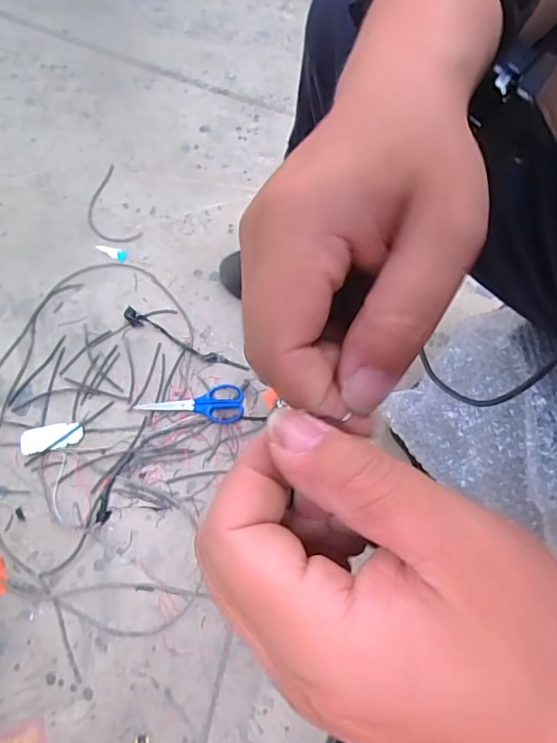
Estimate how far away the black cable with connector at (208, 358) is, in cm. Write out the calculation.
Edges: (124, 309), (245, 370)
Actual size ≈ 21.5 cm
Apparent size = √((245 - 124)² + (370 - 309)²) = 136 px
Focal length ≈ 490 px
Depth = focal length · actual size / apparent size = 490 · 21.5 / 136 = 77.5 cm
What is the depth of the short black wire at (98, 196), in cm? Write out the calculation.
Edges: (109, 167), (138, 239)
Actual size ≈ 13.8 cm
Apparent size = √((138 - 109)² + (239 - 167)²) = 78 px
Depth = focal length · actual size / apparent size = 490 · 13.8 / 78 = 86.7 cm
